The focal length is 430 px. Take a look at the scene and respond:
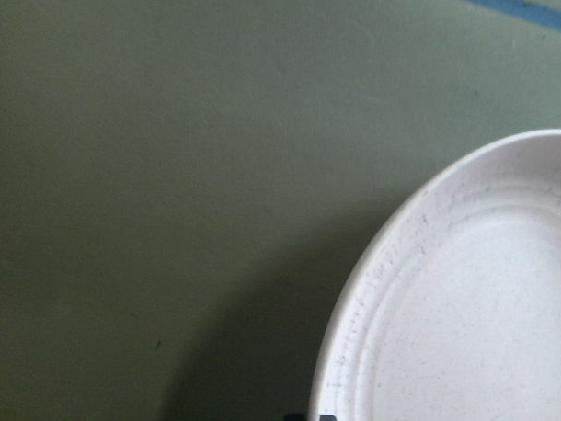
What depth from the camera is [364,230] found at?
0.676ft

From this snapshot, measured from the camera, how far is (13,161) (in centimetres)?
17.4

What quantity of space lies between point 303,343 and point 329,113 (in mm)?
109

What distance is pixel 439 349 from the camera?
19.5cm

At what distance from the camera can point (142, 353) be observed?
190 mm

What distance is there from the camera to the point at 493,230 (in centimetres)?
20.1

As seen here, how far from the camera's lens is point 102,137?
0.592 ft

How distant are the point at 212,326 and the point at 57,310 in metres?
0.066

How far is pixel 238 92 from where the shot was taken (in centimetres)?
19.0

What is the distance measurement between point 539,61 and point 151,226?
0.684ft

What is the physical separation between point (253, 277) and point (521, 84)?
166mm

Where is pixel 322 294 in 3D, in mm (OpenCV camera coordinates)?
(20, 40, 204)

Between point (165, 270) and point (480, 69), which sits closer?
point (165, 270)

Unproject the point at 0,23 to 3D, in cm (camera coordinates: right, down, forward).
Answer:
(-11.2, -7.5, 17.0)

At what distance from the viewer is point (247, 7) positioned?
188 millimetres

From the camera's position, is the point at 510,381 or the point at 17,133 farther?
the point at 510,381

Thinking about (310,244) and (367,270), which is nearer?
(367,270)

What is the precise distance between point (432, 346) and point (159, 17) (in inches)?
7.40

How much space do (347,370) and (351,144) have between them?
10.1 centimetres

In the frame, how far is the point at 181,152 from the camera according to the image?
18.7 cm

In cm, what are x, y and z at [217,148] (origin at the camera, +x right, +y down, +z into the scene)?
(-2.8, -2.8, 19.0)
